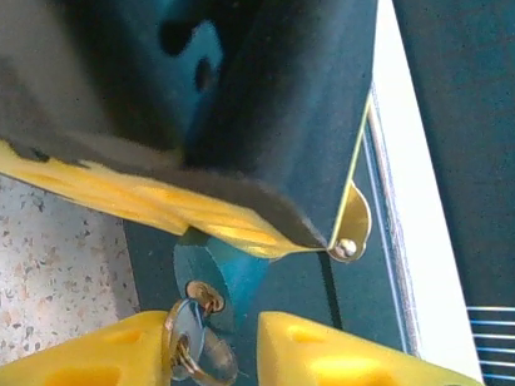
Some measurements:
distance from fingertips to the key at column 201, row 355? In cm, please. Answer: Around 0.5 centimeters.
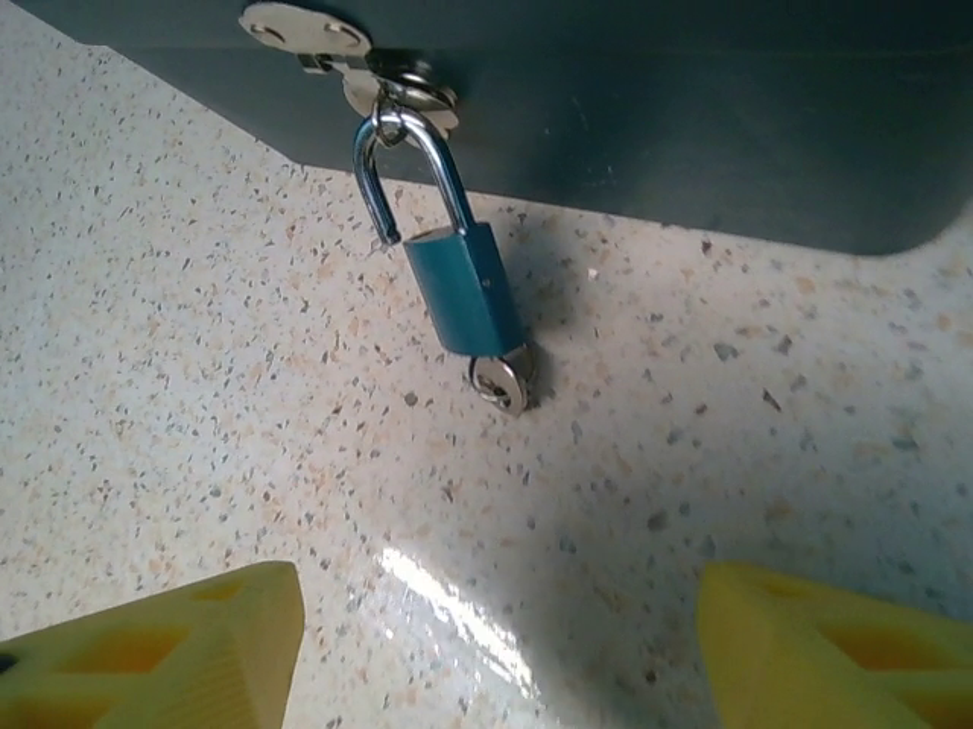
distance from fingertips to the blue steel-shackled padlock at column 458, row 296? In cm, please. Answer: Around 5.2 centimeters.
